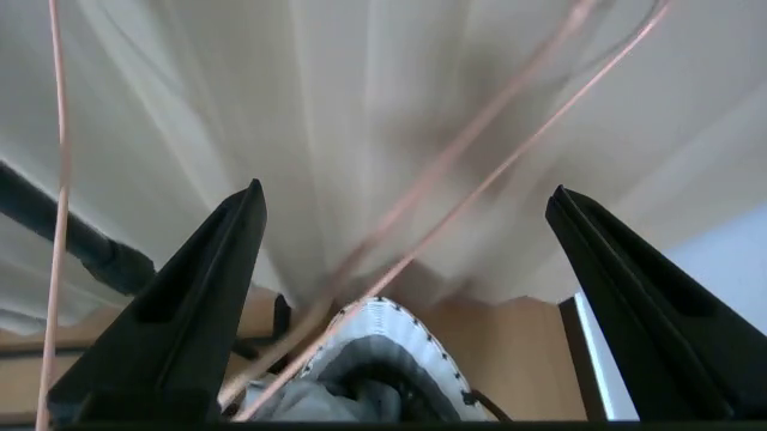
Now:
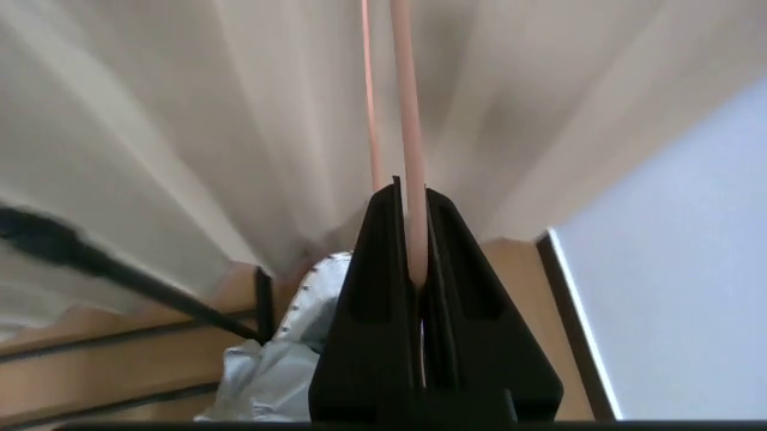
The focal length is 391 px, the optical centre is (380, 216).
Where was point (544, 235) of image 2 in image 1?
[569, 300]
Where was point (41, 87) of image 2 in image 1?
[130, 117]
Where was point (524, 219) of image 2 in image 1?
[551, 284]
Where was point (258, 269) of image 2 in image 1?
[279, 298]
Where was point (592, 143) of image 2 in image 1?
[633, 221]
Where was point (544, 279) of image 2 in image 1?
[565, 347]
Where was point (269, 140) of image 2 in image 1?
[320, 183]
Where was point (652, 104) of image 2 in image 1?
[700, 194]
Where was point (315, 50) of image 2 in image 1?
[382, 111]
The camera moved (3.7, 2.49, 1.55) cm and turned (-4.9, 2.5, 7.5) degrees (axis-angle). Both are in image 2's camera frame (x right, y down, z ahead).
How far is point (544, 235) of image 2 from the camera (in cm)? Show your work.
In image 1: (569, 300)
Lens distortion: small
Without the rotation = (569, 300) rotated by (4.9, -2.5, -7.5) degrees = (553, 241)
Shift in x = 553 − 544 = 9 px, too small to triangulate
Depth by eye ≈ 116.5 cm
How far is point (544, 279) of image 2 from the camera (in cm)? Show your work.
In image 1: (565, 347)
Lens distortion: small
Without the rotation = (565, 347) rotated by (4.9, -2.5, -7.5) degrees = (553, 286)
Shift in x = 553 − 544 = 9 px, too small to triangulate
Depth by eye ≈ 117.6 cm
